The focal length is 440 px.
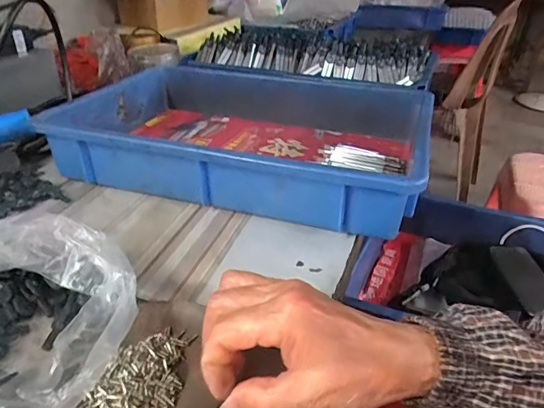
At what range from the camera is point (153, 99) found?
703 mm

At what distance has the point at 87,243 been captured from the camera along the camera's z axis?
35.2 cm

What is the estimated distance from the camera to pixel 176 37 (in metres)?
0.89

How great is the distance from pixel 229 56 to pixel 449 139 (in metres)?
1.90

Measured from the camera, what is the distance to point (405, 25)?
1672 mm

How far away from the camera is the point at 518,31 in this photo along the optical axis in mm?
2453

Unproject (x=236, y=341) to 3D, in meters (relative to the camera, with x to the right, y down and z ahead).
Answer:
(-0.018, 0.072, 0.230)

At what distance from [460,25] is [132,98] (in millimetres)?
1656

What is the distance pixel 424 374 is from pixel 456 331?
0.121ft

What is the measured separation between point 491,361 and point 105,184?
435 millimetres

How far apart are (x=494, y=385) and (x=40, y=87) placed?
721 millimetres

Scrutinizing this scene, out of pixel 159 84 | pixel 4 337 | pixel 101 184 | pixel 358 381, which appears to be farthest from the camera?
pixel 159 84

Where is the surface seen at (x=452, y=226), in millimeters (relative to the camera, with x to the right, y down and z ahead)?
(280, 35, 677)

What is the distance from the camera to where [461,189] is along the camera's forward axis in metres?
1.85

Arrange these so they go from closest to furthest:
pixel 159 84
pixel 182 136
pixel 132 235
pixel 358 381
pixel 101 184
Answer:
pixel 358 381 < pixel 132 235 < pixel 101 184 < pixel 182 136 < pixel 159 84

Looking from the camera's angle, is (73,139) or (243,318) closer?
(243,318)

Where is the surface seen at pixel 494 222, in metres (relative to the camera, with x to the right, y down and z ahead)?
(0.332, 0.027, 0.652)

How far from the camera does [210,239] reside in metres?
0.44

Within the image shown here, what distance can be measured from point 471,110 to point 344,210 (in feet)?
4.67

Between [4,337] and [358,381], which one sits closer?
[358,381]

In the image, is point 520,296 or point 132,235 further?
point 520,296

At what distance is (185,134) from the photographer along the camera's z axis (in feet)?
2.16

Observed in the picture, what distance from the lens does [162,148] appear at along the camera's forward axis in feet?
1.46
